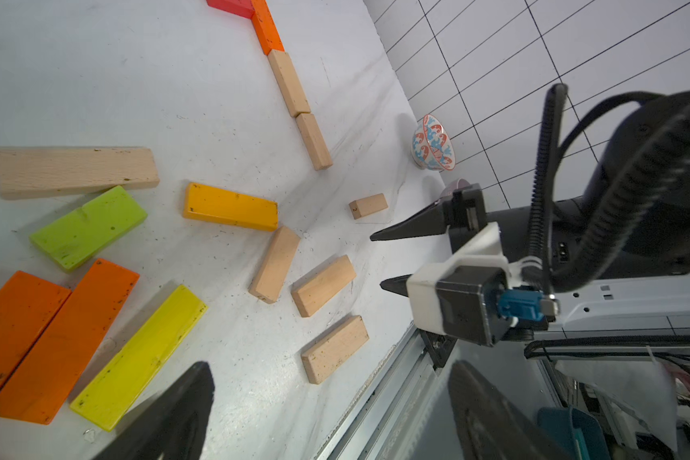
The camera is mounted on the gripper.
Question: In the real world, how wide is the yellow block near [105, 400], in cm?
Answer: 2.8 cm

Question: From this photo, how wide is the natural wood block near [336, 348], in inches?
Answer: 1.3 in

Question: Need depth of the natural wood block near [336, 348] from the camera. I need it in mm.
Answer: 297 mm

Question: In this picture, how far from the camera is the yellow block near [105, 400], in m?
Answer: 0.171 m

